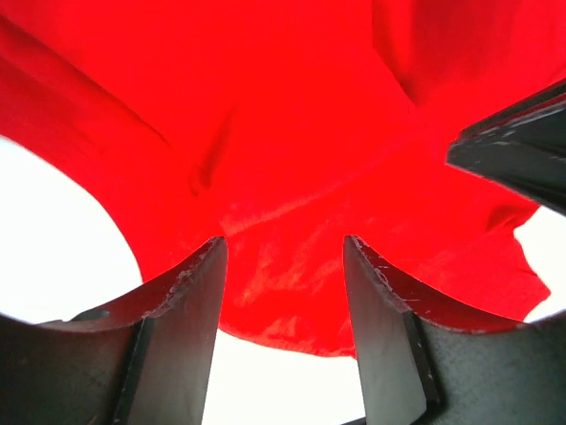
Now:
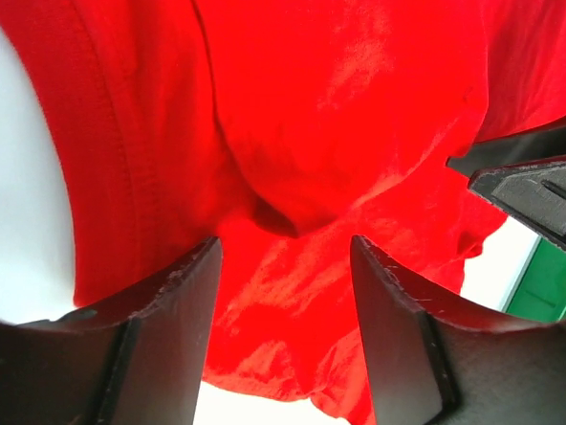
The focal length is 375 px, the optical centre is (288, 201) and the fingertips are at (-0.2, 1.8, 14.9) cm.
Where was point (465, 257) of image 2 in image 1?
[502, 229]
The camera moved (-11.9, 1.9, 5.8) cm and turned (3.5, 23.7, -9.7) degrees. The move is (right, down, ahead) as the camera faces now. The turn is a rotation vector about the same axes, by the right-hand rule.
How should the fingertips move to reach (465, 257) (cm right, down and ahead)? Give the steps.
Same point in image 1: (502, 229)
Lens distortion: small
Without the rotation = (502, 229) rotated by (-3.5, -23.7, 9.7) degrees = (321, 267)
Shift in x = 321 - 465 = -144 px
Pixels from centre = 321 - 288 = 33 px
Depth = (focal length × move right - pixels from centre × move ahead) / shift = (375 × (-11.9) - 33 × 5.8) / (-144) = (-4462.5 - 191.4) / (-144) = -4653.9 / (-144) = 32.3 cm
Right of the camera ≈ 15.4 cm
Down from the camera ≈ 4.8 cm
Offset = (right, down, depth) - fingertips = (15.4, 4.8, 32.3) - (-0.2, 1.8, 14.9) = (15.6, 3.0, 17.4) cm
Is that point where the fingertips would close? no
